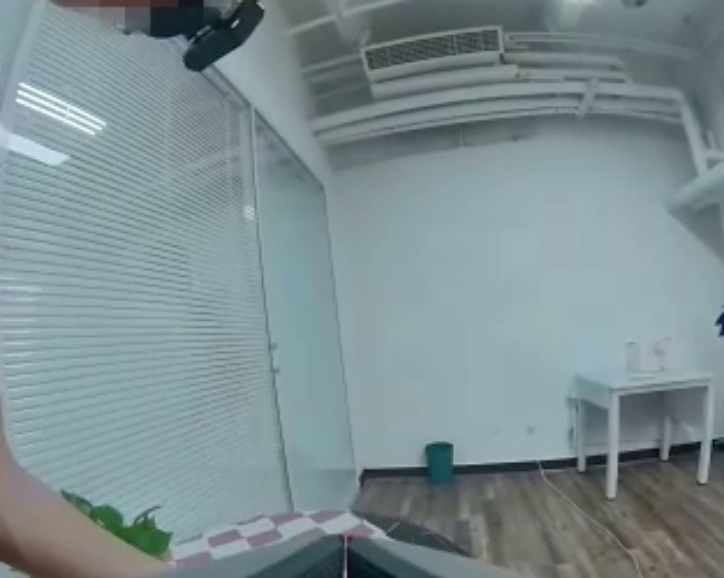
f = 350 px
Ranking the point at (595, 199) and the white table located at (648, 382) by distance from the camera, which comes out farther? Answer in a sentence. The point at (595, 199) is the more distant one.
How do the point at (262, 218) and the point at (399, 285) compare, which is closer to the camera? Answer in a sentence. The point at (262, 218) is closer to the camera.
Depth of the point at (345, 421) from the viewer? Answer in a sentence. Its depth is about 7.6 feet.
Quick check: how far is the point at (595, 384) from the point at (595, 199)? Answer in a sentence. It comes to 4.7 feet.
